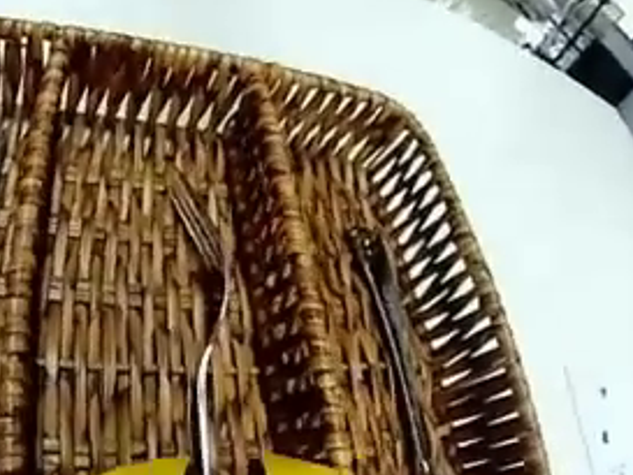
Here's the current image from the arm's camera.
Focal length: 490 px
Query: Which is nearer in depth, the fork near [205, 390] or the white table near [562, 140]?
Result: The fork, I think.
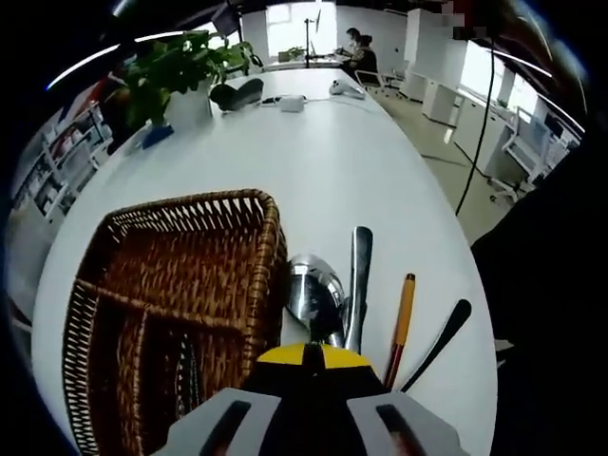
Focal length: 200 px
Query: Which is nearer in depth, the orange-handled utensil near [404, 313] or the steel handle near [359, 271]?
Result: The orange-handled utensil, I think.
